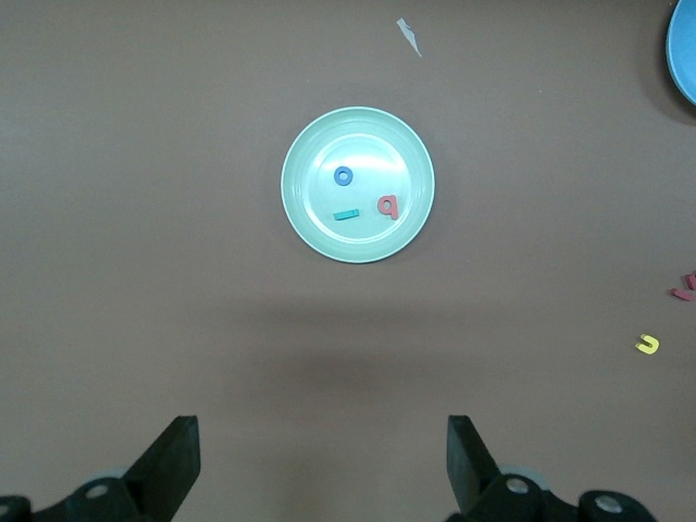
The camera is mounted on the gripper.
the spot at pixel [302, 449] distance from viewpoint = 0.621 m
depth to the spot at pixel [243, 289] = 0.591 m
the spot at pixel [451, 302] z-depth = 0.583 m
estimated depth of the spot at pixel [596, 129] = 0.543 m
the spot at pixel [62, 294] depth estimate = 0.603 m
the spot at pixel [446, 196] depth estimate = 0.563 m
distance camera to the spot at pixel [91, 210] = 0.585 m
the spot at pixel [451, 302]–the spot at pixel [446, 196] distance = 0.146 m
